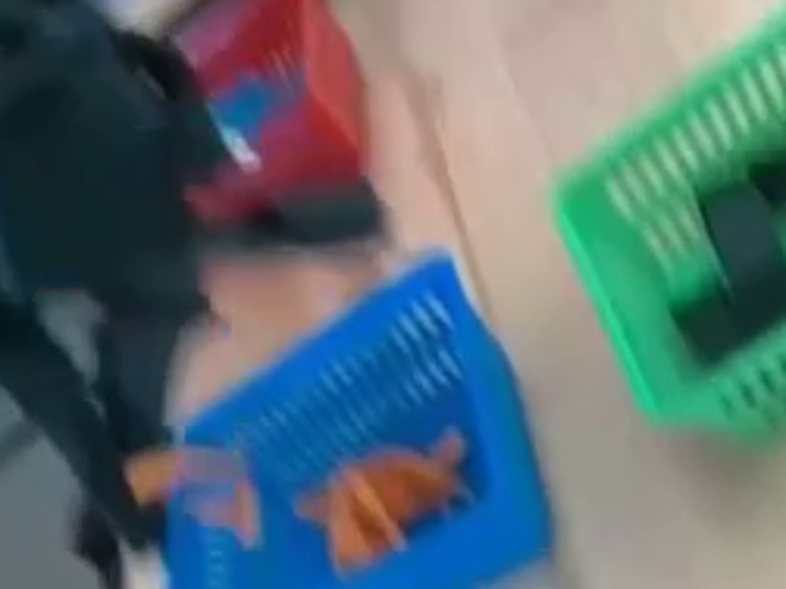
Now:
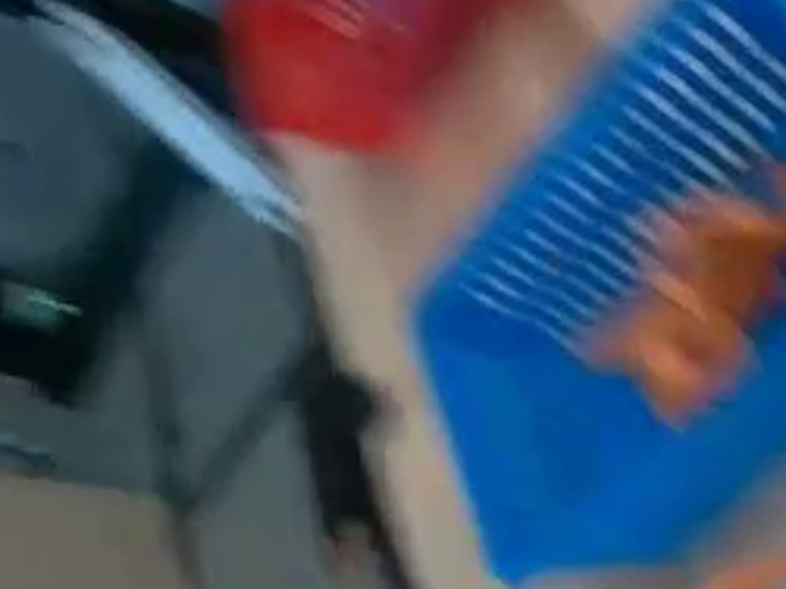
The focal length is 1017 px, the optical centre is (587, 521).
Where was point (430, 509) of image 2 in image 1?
[156, 588]
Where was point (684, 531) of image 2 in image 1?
out of view
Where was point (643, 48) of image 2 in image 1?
[373, 312]
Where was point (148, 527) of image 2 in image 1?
out of view
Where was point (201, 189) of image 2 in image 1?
hidden
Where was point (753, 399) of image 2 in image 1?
out of view
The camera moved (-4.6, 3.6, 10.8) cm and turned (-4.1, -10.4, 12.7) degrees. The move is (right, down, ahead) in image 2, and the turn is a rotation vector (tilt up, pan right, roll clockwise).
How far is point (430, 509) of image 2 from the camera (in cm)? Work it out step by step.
In image 1: (156, 588)
Lens distortion: small
Corrected for the turn = (156, 588) rotated by (4.1, 10.4, -12.7) degrees = (376, 582)
Parallax in y = 582 - 509 = 73 px
Pixels from centre = 582 - 521 = 61 px
Depth = (focal length * move down - pixels from centre * move ahead) / parallax = (1017 * 3.6 - 61 * 10.8) / 73 = (3661.2 - 658.8) / 73 = 3002.4 / 73 = 41.1 cm
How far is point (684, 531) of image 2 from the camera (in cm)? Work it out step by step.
In image 1: out of view, so can't triangulate
Depth by eye: about 30.4 cm
